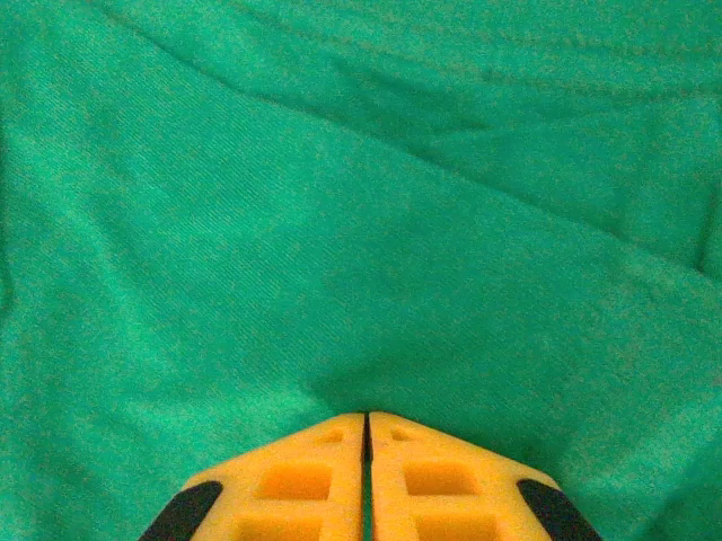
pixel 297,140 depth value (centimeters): 9.4
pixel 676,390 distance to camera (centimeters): 7.9
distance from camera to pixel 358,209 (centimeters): 9.1
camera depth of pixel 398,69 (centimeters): 9.2
